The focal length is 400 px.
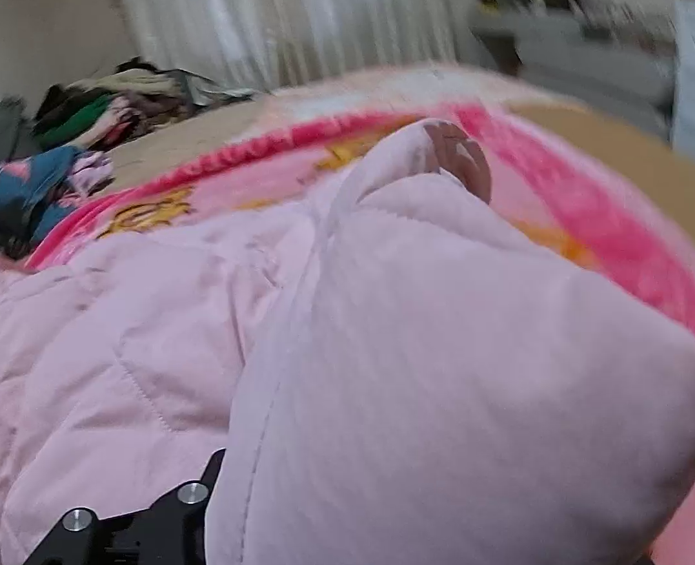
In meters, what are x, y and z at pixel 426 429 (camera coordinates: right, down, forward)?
(0.011, 0.020, 0.050)

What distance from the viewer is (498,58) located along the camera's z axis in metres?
2.42

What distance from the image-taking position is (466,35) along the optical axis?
2.38 meters

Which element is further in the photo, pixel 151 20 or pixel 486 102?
pixel 151 20

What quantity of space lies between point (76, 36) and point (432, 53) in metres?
2.62

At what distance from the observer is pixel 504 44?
7.309ft

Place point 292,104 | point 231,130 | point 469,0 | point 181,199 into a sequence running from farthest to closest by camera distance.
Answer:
point 469,0 > point 292,104 > point 231,130 > point 181,199

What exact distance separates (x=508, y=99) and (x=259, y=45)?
2.13 m

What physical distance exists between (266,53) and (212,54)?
0.40 meters

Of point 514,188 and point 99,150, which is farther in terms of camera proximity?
point 99,150

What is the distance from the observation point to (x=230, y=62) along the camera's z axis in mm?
2381

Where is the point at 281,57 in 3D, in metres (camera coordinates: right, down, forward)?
(-0.431, -1.516, 2.325)

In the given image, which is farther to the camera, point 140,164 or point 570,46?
point 570,46

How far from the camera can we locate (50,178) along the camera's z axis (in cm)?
78.6

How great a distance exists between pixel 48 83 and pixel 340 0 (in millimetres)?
2093

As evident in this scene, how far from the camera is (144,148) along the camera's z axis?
1319mm

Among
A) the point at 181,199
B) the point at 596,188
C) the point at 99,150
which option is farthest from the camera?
the point at 99,150

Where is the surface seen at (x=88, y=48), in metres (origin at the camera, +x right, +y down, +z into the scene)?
(-1.870, -1.792, 2.078)

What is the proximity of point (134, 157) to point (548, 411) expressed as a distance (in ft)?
4.87

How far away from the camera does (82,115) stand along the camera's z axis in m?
1.67

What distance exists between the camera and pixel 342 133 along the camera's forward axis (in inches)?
24.77

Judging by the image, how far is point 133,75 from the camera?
200.9 centimetres

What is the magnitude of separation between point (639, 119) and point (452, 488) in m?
1.64
